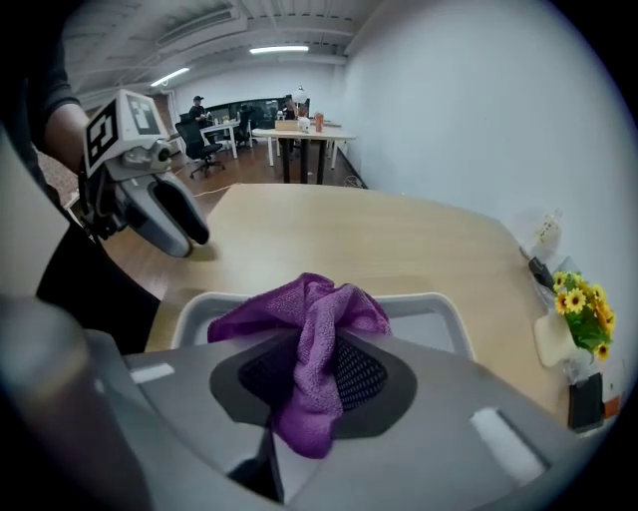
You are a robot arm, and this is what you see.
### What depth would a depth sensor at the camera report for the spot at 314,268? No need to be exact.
7 in.

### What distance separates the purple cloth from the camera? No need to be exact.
4 in.

